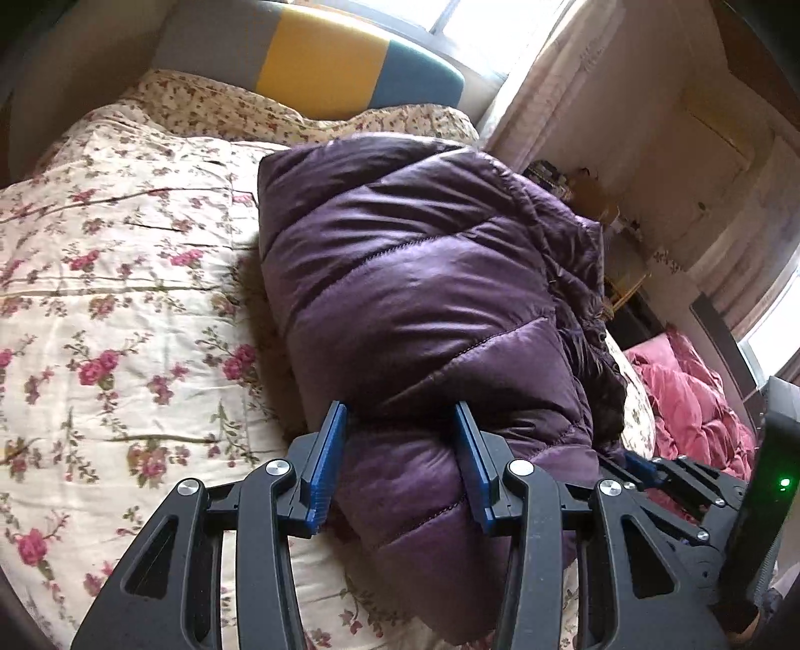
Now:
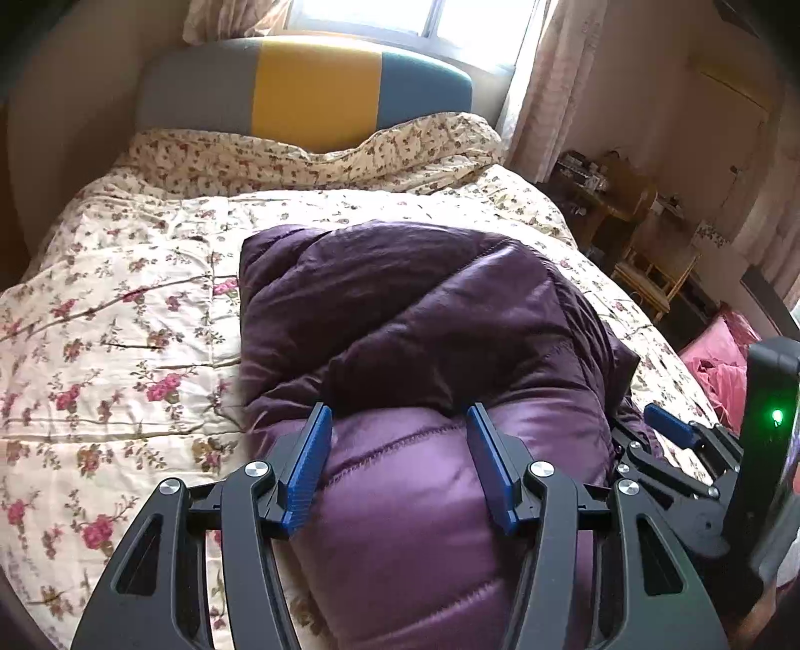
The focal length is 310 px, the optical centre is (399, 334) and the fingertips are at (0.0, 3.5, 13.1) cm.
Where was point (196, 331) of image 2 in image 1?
[217, 224]
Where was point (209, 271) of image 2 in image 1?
[228, 185]
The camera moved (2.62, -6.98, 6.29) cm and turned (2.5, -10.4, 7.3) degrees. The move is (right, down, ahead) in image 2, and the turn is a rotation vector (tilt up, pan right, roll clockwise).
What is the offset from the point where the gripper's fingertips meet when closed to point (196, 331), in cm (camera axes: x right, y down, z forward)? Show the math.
In image 1: (217, 224)
Lens distortion: too large to triangulate
Depth ≈ 20.8 cm
Right of the camera ≈ -16.2 cm
Down from the camera ≈ -0.2 cm
From the fingertips = (right, down, depth) − fingertips = (-16.2, -0.2, 20.8) − (0.0, 3.5, 13.1) = (-16.2, -3.7, 7.7) cm
Between the fingers? no
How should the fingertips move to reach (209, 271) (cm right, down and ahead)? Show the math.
In image 1: (228, 185)
Lens distortion: too large to triangulate
Depth ≈ 24.8 cm
Right of the camera ≈ -17.9 cm
Down from the camera ≈ -5.9 cm
From the fingertips = (right, down, depth) − fingertips = (-17.9, -5.9, 24.8) − (0.0, 3.5, 13.1) = (-17.9, -9.4, 11.7) cm
Between the fingers? no
